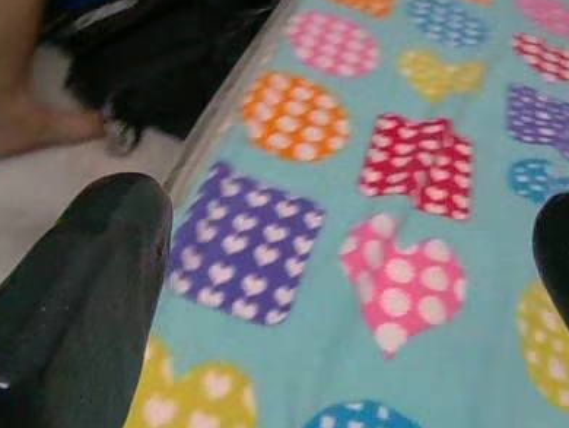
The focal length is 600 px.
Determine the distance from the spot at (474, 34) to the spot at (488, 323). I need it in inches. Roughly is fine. 20
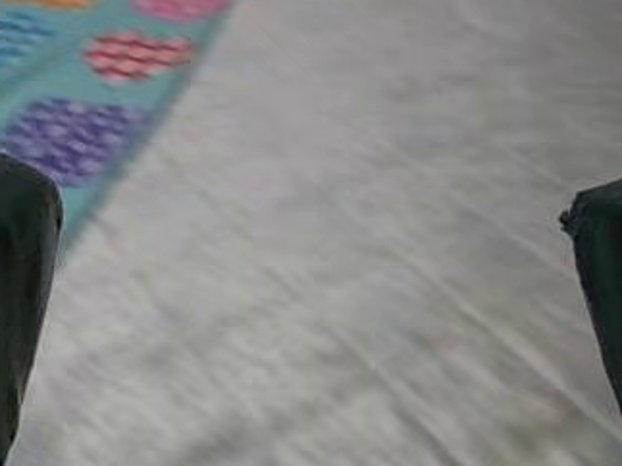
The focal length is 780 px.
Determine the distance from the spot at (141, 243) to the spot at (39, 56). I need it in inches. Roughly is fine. 14
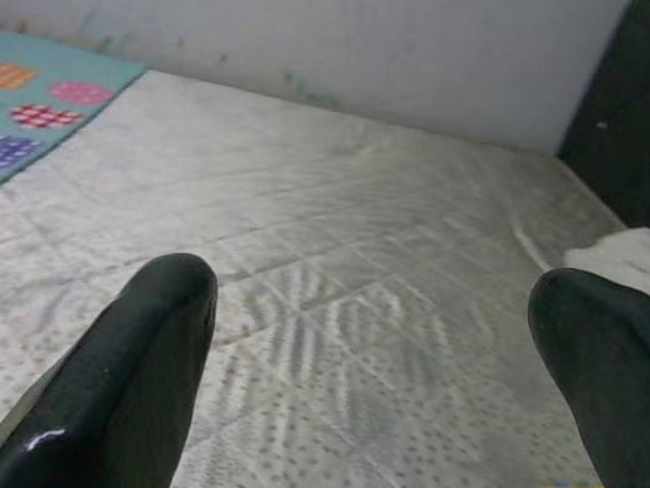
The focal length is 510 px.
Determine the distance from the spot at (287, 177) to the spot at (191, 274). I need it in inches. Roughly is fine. 38
